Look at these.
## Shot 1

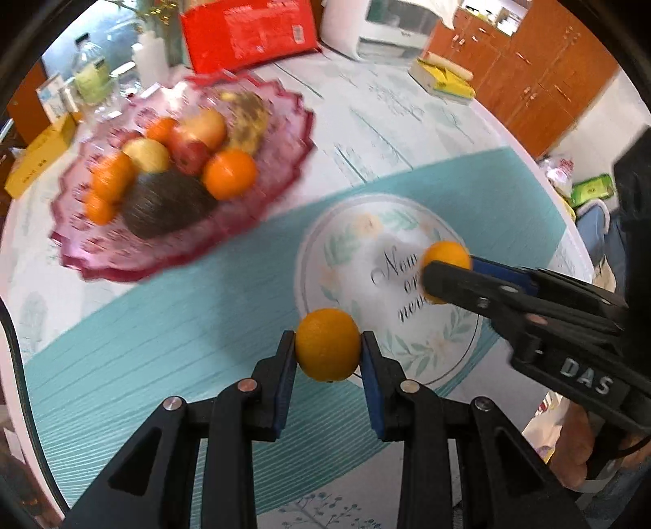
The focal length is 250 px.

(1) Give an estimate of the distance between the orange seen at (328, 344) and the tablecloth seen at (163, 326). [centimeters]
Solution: 15.6
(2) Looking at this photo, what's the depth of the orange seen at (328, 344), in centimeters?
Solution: 10.4
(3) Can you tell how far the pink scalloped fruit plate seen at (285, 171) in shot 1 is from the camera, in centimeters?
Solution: 17.0
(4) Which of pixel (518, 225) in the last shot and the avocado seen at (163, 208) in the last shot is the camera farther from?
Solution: pixel (518, 225) in the last shot
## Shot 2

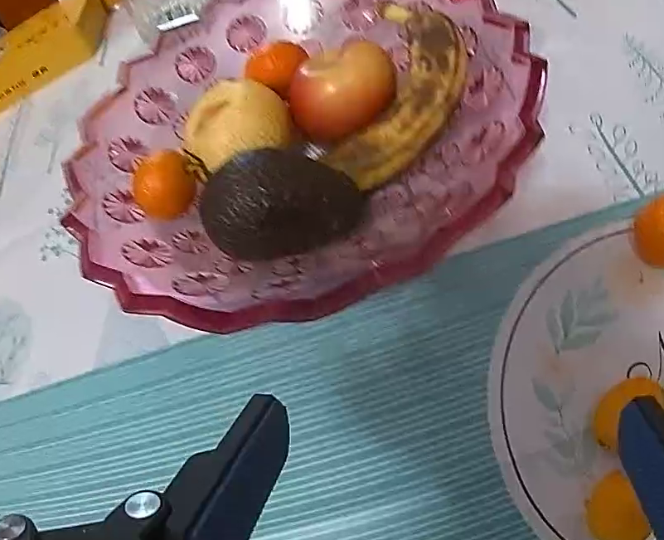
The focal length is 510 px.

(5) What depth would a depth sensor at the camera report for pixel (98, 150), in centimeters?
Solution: 29.0
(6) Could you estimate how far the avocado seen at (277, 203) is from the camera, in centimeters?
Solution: 23.5
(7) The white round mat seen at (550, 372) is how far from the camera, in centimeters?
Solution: 22.4
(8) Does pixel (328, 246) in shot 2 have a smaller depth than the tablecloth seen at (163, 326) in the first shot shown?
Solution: no
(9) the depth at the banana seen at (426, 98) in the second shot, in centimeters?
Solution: 25.8
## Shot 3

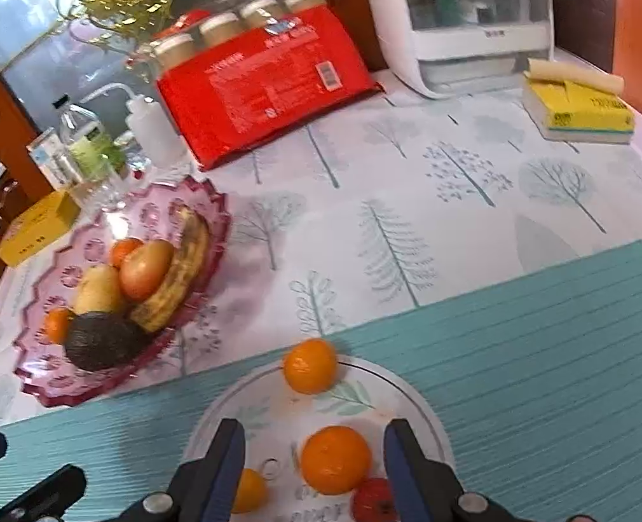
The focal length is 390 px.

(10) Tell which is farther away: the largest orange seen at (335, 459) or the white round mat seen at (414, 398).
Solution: white round mat
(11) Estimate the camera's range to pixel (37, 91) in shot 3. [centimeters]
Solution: 55.7
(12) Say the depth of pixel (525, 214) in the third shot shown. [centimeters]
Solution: 34.1
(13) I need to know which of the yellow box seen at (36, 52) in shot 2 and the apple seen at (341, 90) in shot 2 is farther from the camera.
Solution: yellow box
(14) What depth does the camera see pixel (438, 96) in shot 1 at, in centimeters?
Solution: 40.6
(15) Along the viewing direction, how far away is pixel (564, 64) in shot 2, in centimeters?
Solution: 31.9
